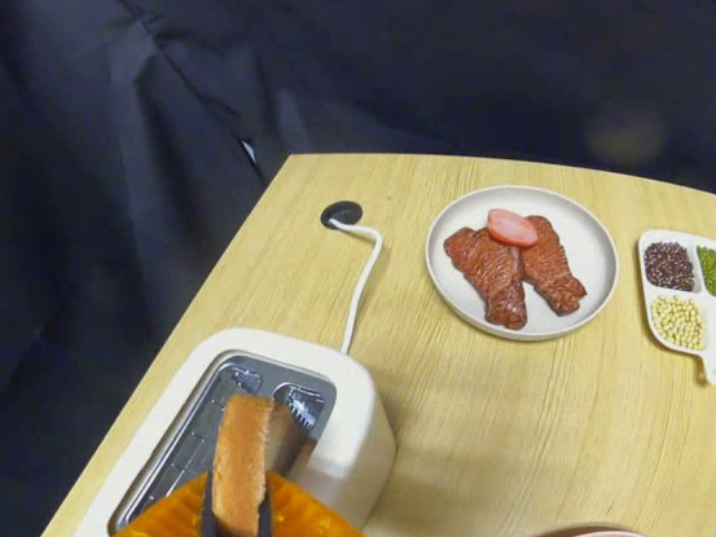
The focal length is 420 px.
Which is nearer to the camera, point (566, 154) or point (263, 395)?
point (263, 395)

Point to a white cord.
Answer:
[361, 284]

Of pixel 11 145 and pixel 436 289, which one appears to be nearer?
pixel 436 289

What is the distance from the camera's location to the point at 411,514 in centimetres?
29.8

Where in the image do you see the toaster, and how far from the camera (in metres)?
(359,432), 0.195 metres

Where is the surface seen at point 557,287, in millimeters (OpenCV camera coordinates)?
(200, 16, 389)

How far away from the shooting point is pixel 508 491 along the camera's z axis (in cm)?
29.1

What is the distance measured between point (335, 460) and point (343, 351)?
0.228 metres

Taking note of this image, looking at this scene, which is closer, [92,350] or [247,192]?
[92,350]

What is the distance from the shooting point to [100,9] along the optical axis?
582 millimetres

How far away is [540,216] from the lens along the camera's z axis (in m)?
0.458

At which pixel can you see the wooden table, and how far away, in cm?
(537, 432), 31.8 cm

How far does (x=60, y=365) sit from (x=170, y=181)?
0.511m

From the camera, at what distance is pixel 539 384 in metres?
0.347

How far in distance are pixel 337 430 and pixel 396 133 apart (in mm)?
717

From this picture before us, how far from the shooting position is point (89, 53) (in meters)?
0.615

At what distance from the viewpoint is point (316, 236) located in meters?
0.545

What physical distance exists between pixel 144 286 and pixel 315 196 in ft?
1.609

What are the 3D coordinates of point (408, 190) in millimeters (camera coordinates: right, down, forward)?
(72, -119, 565)

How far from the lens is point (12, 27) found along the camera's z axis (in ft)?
1.542
